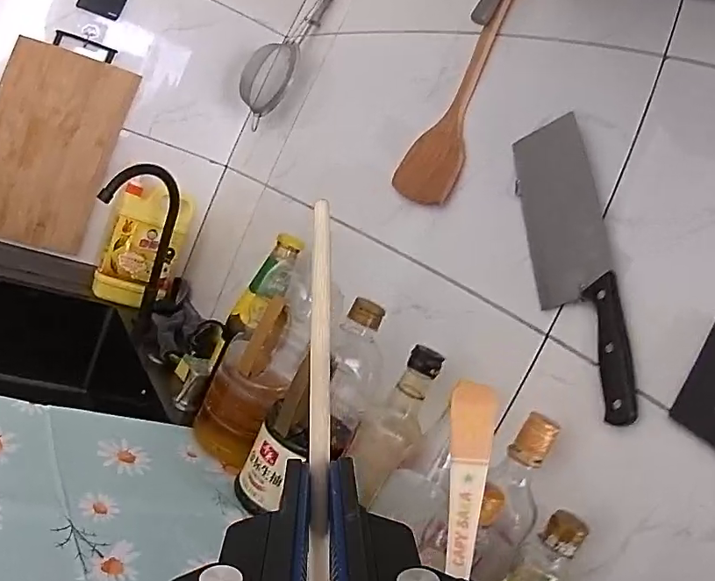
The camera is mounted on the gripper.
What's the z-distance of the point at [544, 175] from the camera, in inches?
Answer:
around 19.6 in
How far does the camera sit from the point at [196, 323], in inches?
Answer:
around 35.0 in
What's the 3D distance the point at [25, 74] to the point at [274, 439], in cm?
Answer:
around 76.2 cm
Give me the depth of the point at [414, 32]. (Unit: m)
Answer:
around 0.724 m
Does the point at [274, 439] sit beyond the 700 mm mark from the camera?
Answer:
no
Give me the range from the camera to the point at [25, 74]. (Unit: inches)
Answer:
around 30.1 in
